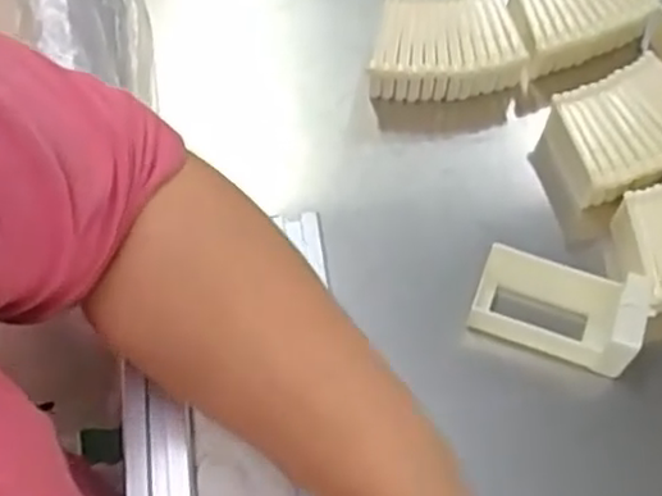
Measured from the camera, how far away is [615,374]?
1.734 ft

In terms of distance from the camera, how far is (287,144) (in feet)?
2.117

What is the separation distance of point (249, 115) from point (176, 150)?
33.1cm

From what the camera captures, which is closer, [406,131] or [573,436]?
[573,436]

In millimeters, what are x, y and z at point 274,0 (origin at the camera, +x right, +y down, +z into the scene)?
(-46, -204, 691)

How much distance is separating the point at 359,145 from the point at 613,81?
19.2 centimetres

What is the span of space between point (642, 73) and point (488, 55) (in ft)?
0.366

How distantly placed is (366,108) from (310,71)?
5.4cm

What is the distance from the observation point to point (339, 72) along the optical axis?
2.111 ft

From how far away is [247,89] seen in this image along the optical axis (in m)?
0.661

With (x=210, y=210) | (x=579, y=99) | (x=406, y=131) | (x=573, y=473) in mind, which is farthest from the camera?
(x=406, y=131)

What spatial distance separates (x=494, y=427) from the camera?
537mm

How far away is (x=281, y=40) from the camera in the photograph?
26.13 inches

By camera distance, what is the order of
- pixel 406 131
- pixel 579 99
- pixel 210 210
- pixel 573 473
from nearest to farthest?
pixel 210 210 → pixel 573 473 → pixel 579 99 → pixel 406 131

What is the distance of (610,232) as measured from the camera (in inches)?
23.44

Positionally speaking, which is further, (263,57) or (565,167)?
(263,57)

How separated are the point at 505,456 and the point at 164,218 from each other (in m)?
0.312

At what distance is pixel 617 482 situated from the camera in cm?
51.0

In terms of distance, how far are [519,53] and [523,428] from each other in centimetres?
27.3

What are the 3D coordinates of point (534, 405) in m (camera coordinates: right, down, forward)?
(0.131, 0.101, 0.538)

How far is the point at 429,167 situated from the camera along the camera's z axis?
2.069 feet

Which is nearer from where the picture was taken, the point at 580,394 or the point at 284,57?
the point at 580,394

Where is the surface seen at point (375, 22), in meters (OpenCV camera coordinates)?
(0.035, -0.175, 0.647)
